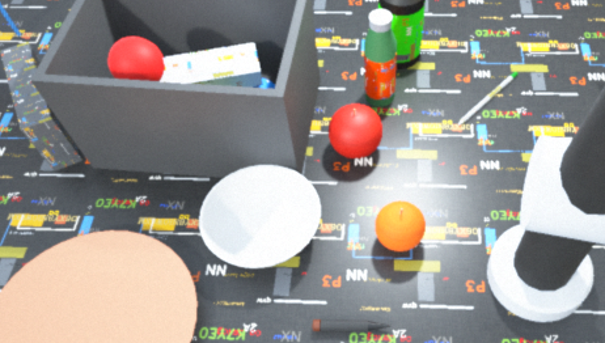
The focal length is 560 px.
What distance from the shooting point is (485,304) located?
2.125 feet

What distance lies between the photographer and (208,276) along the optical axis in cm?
71.5

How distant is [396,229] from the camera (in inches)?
26.10

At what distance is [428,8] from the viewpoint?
38.54 inches

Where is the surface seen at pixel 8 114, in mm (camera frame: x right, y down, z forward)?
(-444, -83, 922)

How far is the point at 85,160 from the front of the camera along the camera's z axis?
0.851 metres

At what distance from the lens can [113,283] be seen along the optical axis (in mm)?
720

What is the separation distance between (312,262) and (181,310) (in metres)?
0.169

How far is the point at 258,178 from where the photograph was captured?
766mm

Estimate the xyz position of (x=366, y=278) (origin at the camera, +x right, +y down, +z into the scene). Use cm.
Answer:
(8.1, 13.5, 68.8)

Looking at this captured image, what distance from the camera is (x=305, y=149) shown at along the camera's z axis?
31.99 inches

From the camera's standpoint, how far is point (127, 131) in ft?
2.478

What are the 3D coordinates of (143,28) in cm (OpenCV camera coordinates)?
(-22.7, -20.5, 86.6)
